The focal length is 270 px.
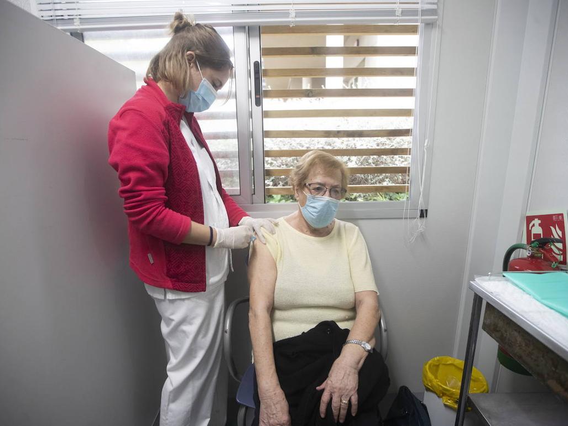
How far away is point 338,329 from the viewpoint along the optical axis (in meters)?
1.04

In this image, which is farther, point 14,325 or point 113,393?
point 113,393

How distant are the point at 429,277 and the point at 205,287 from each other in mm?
1228

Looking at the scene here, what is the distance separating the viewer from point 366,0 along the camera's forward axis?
1.21 m

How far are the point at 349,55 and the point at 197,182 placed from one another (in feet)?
3.27

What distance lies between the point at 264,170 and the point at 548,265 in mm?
1267

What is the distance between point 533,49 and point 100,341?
85.2 inches

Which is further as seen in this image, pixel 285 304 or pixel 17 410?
pixel 285 304

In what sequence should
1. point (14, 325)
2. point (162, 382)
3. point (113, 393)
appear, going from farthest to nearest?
point (162, 382) → point (113, 393) → point (14, 325)

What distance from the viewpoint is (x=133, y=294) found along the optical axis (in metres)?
1.22

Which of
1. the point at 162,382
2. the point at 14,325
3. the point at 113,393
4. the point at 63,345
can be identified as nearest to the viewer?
the point at 14,325

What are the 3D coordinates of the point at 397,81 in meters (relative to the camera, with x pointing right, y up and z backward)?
(0.58, 0.67, -1.38)

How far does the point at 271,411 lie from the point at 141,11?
171 centimetres

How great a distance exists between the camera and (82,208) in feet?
2.98

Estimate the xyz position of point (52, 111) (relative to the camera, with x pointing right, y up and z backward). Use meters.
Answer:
(-0.68, 0.30, -0.79)

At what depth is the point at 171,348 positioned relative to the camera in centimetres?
102

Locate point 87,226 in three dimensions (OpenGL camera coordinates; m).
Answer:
(-0.68, -0.05, -0.93)

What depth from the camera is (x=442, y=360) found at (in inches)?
54.1

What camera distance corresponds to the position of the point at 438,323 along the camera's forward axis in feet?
5.19

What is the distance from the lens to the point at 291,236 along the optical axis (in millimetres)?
1182

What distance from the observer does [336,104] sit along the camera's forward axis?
1.40 m

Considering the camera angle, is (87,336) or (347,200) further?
(347,200)

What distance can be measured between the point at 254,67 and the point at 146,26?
0.51 meters
